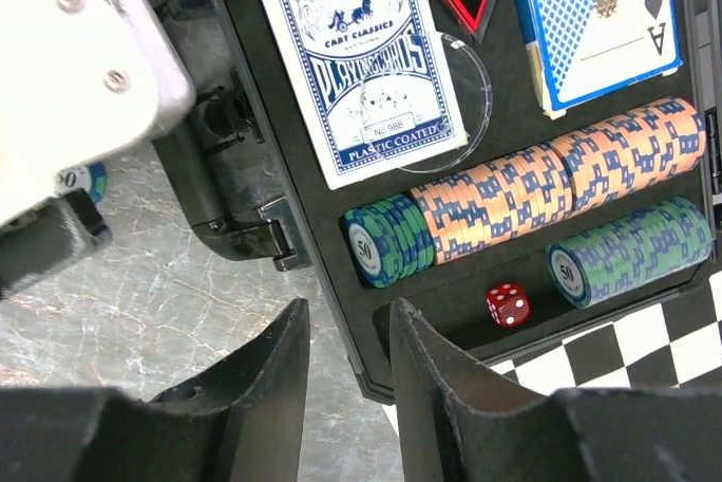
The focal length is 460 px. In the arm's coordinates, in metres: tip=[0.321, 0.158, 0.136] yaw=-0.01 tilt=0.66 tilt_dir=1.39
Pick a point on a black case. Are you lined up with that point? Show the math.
Black case: pixel (479, 335)
Spot straight below the gripper: (331, 254)
Error right in the picture ≈ 0.084 m
Error up in the picture ≈ -0.051 m
Picture right, in the arm's axes = (cos(yaw), sin(yaw)) = (cos(-0.01), sin(-0.01)) = (1.000, -0.010)
Picture up, in the arm's axes = (-sin(yaw), cos(yaw)) = (0.010, 1.000)
Move = error right × picture right + error up × picture up = 0.084 × (1.000, -0.010) + (-0.051) × (0.010, 1.000) = (0.083, -0.052) m
Goal = tip + move = (0.321, 0.158) + (0.083, -0.052) = (0.404, 0.106) m
Length of the move = √(0.083² + (-0.052)²) = 0.098 m
Lined up (within 0.02 m)? 0.098 ≥ 0.02, so no
